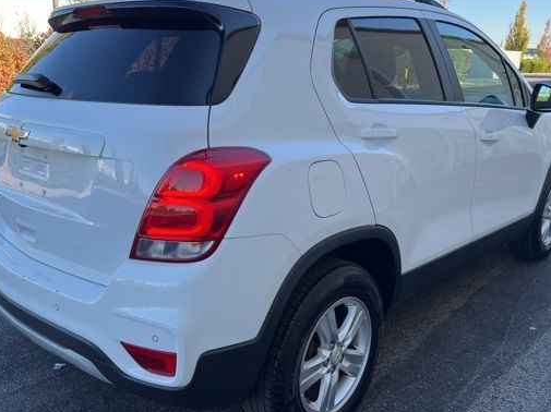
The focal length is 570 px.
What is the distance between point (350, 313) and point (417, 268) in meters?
0.56

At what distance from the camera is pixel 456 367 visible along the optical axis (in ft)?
10.1

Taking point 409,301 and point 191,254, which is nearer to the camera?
point 191,254

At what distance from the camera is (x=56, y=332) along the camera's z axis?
2.15 meters

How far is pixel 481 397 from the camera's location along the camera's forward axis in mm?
2804

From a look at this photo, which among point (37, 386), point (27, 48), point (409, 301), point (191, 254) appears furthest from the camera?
point (27, 48)

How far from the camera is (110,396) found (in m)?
2.81

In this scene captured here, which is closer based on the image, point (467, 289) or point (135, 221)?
point (135, 221)

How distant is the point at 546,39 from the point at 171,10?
77962 mm

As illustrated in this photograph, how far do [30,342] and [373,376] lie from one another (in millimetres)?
1953

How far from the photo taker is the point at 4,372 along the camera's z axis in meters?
2.99

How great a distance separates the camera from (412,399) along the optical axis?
2.79m

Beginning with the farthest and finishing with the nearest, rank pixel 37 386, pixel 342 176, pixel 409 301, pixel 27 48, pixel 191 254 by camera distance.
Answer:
pixel 27 48, pixel 409 301, pixel 37 386, pixel 342 176, pixel 191 254

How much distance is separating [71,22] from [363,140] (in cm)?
140

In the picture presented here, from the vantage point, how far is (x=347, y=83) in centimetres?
244

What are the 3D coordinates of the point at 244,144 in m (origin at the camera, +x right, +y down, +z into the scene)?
(-0.11, -0.22, 1.98)

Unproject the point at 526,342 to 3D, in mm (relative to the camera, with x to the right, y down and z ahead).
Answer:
(1481, 808, 3354)

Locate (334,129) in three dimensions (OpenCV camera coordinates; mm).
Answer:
(238, -311, 2294)

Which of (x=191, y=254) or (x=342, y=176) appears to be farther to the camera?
(x=342, y=176)

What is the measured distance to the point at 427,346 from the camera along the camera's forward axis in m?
3.31

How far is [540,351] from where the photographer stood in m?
3.25

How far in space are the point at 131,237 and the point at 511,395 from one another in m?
2.06

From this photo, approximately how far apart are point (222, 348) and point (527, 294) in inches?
112
